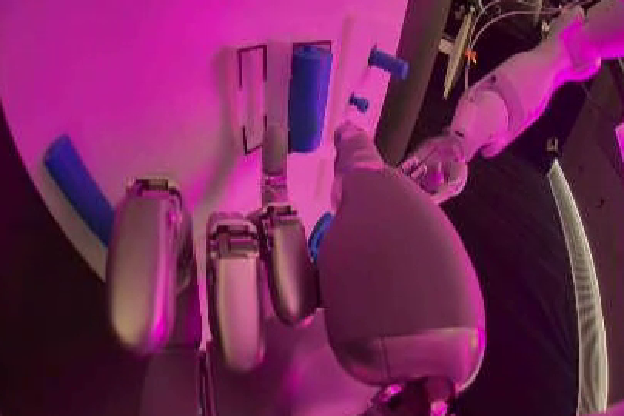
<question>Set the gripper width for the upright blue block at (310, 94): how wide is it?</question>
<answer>In reality, the upright blue block at (310, 94) is 25 millimetres wide.</answer>
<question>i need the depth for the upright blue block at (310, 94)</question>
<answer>The distance from the camera to the upright blue block at (310, 94) is 130 millimetres.</answer>
